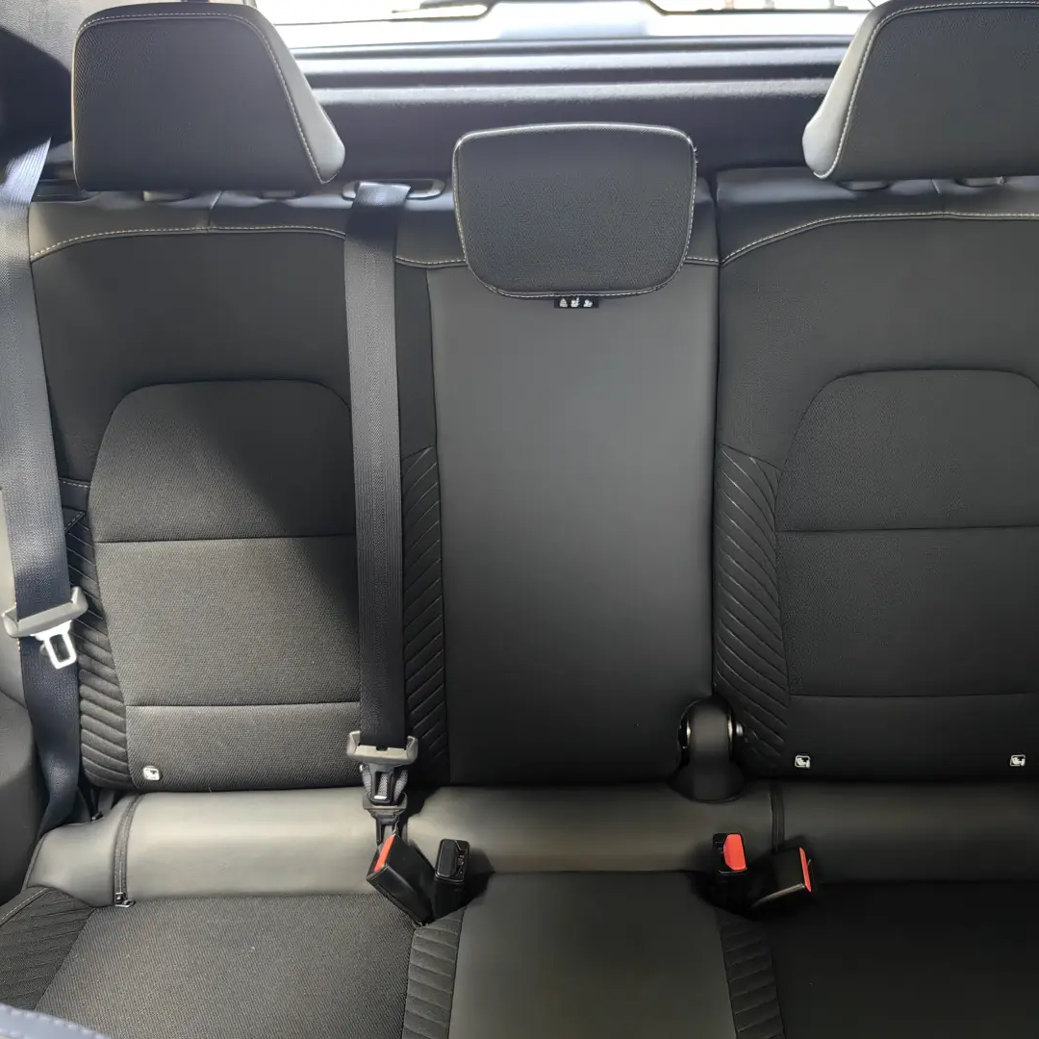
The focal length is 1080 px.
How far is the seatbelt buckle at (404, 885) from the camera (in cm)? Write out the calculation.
Endpoints: (371, 863), (434, 919)
Actual size ≈ 8.1 cm
Apparent size = √((434 - 371)² + (919 - 863)²) = 84 px
Depth = focal length × actual size / apparent size = 1080 × 8.1 / 84 = 104.1 cm
